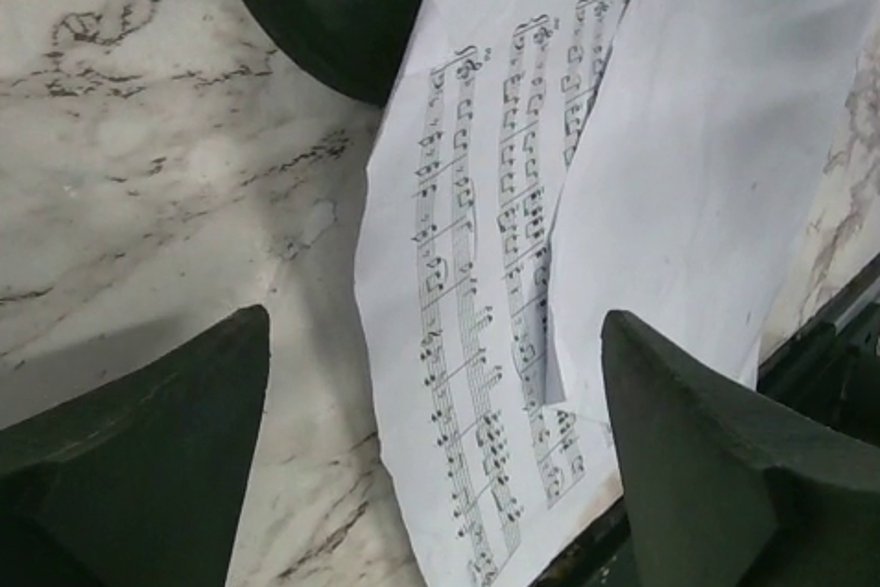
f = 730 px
Relative to the gripper, how far over to the left or right is the printed page seen at (462,336)? Report lengths in centimetres.
0.5 cm to the right
Question for the scene: gripper goes 2 cm ahead in its facing direction — is the printed page seen at (462,336) still beyond it?
a) No b) Yes
b
